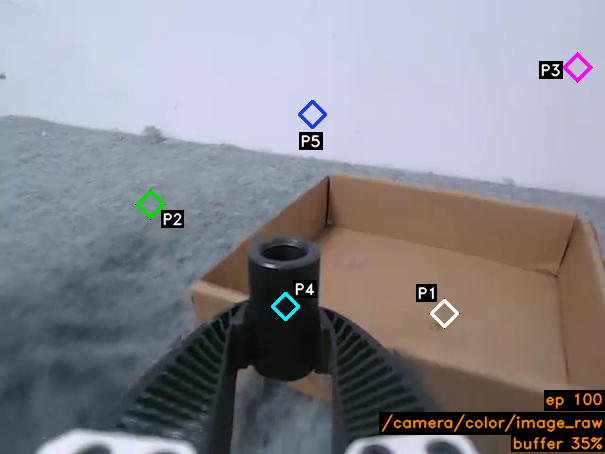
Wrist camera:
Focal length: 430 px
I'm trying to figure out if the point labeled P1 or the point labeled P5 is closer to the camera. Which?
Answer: The point labeled P1.
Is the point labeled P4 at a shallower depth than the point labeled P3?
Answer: Yes.
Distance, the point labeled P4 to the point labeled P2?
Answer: 29.5 cm.
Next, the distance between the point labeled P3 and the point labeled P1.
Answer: 29.8 cm.
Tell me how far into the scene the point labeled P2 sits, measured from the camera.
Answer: 37.3 cm.
